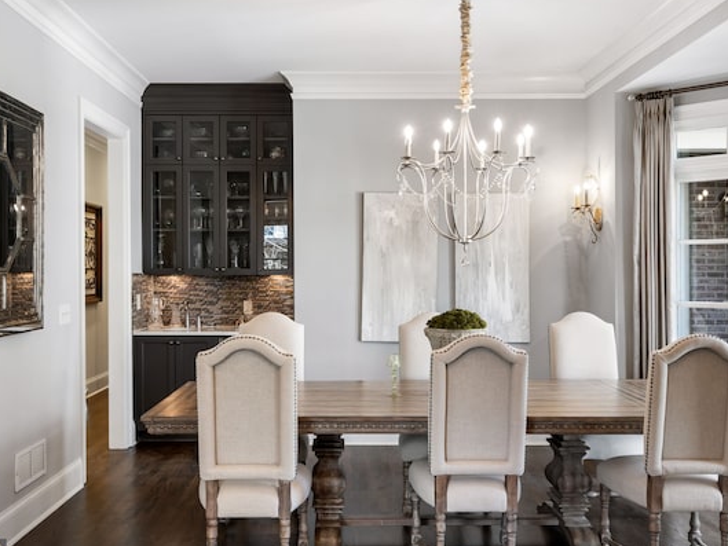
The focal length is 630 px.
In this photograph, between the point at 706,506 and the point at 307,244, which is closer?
the point at 706,506

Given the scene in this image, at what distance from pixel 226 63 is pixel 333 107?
0.90 meters

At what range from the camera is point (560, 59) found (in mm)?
4737

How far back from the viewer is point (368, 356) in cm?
515

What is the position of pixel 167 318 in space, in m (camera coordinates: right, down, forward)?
(-1.74, 0.40, 5.61)

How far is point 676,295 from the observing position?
4.53 meters

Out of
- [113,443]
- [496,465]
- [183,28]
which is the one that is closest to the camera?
[496,465]

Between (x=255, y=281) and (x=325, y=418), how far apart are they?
311 centimetres

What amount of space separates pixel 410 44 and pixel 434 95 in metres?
0.77

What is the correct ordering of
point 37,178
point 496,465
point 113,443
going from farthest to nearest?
point 113,443 → point 37,178 → point 496,465

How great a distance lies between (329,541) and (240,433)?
806 millimetres

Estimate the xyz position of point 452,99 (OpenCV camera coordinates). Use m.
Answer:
(0.71, -1.40, 5.13)

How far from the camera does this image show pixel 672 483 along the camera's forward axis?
2.72 metres

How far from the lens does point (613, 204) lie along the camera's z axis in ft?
15.4

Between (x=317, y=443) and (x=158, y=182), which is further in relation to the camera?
(x=158, y=182)

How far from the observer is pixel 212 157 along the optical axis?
17.8ft

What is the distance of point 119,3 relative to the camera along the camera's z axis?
3.71 meters

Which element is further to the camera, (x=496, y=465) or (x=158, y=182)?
(x=158, y=182)

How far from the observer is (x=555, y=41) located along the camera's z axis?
4377 millimetres

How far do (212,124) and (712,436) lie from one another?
435cm

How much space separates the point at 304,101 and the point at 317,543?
3422mm

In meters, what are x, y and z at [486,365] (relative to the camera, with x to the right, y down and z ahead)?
(0.51, 0.38, 2.63)

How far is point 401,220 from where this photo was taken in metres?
5.10
